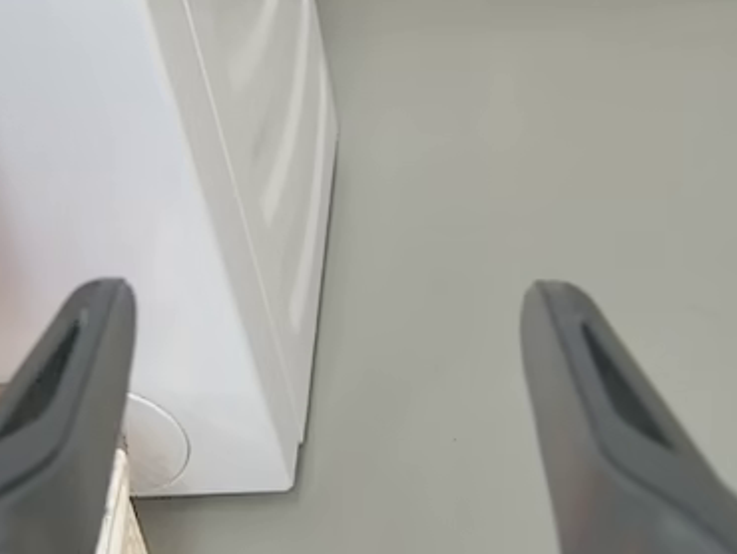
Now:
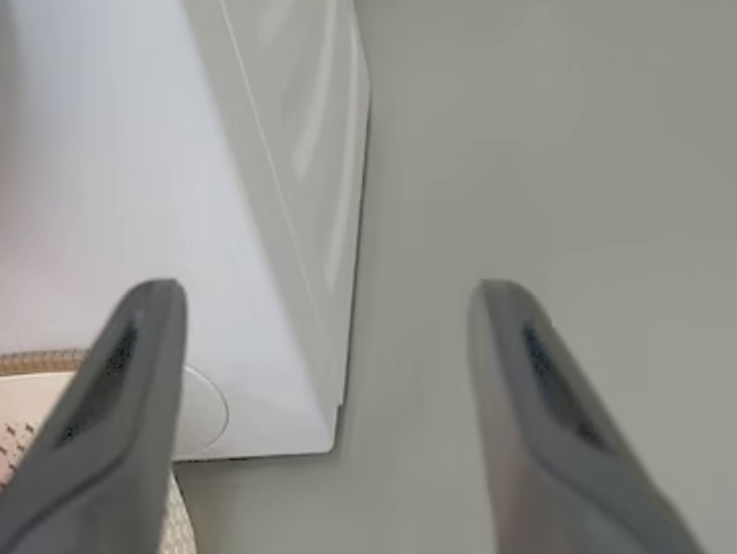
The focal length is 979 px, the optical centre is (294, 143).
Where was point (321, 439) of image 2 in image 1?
[282, 477]
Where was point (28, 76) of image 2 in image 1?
[5, 112]
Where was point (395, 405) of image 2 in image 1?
[353, 446]
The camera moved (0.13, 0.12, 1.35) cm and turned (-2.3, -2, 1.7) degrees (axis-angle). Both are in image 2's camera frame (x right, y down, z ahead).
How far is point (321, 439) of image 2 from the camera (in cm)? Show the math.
Same point in image 1: (282, 477)
Lens distortion: small
With the camera's turn undone = (282, 477) rotated by (2.3, 2, -1.7) degrees = (325, 434)
Disparity in y = 434 - 439 = -5 px, too small to triangulate
Estimated depth ≈ 58.9 cm
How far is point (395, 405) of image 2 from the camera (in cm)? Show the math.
Same point in image 1: (353, 446)
Lens distortion: small
With the camera's turn undone = (353, 446) rotated by (2.3, 2, -1.7) degrees = (395, 402)
Disparity in y = 402 - 405 = -3 px, too small to triangulate
Estimated depth ≈ 63.2 cm
